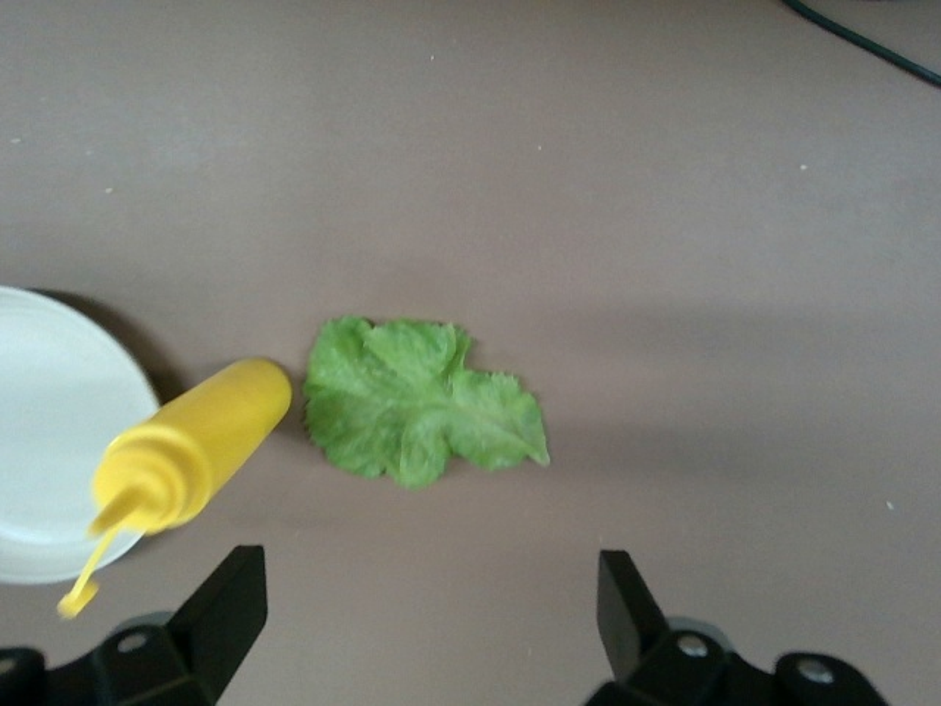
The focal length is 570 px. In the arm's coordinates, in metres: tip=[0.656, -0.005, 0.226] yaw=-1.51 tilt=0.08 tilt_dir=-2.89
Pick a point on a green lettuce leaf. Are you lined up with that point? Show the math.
Green lettuce leaf: at (397, 405)
Going straight down, the gripper lands at: (449, 390)
Offset right in the image ≈ -0.034 m
Offset up in the image ≈ -0.009 m
Image right, in the arm's axes = (cos(yaw), sin(yaw)) = (cos(-1.51), sin(-1.51)) = (0.061, -0.998)
Image up, in the arm's axes = (-sin(yaw), cos(yaw)) = (0.998, 0.061)
Move = offset right * image right + offset up * image up = -0.034 * (0.061, -0.998) + (-0.009) * (0.998, 0.061) = (-0.011, 0.033) m
Target = tip + move = (0.656, -0.005) + (-0.011, 0.033) = (0.645, 0.028) m
Length of the move = sqrt((-0.011)^2 + 0.033^2) = 0.035 m
Lined up (within 0.02 m)? 0.035 >= 0.02, so no
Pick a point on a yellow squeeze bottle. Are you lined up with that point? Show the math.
Yellow squeeze bottle: at (158, 474)
Going straight down, the gripper lands at: (449, 390)
Offset right in the image ≈ -0.115 m
Offset up in the image ≈ 0.001 m
Image right, in the arm's axes = (cos(yaw), sin(yaw)) = (cos(-1.51), sin(-1.51)) = (0.061, -0.998)
Image up, in the arm's axes = (-sin(yaw), cos(yaw)) = (0.998, 0.061)
Move = offset right * image right + offset up * image up = -0.115 * (0.061, -0.998) + 0.001 * (0.998, 0.061) = (-0.006, 0.115) m
Target = tip + move = (0.656, -0.005) + (-0.006, 0.115) = (0.650, 0.110) m
Length of the move = sqrt((-0.006)^2 + 0.115^2) = 0.115 m
Lined up (within 0.02 m)? 0.115 >= 0.02, so no
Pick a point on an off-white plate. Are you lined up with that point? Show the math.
Off-white plate: at (74, 389)
Going straight down, the gripper lands at: (449, 390)
Offset right in the image ≈ -0.246 m
Offset up in the image ≈ 0.001 m
Image right, in the arm's axes = (cos(yaw), sin(yaw)) = (cos(-1.51), sin(-1.51)) = (0.061, -0.998)
Image up, in the arm's axes = (-sin(yaw), cos(yaw)) = (0.998, 0.061)
Move = offset right * image right + offset up * image up = -0.246 * (0.061, -0.998) + 0.001 * (0.998, 0.061) = (-0.014, 0.246) m
Target = tip + move = (0.656, -0.005) + (-0.014, 0.246) = (0.642, 0.241) m
Length of the move = sqrt((-0.014)^2 + 0.246^2) = 0.246 m
Lined up (within 0.02 m)? 0.246 >= 0.02, so no
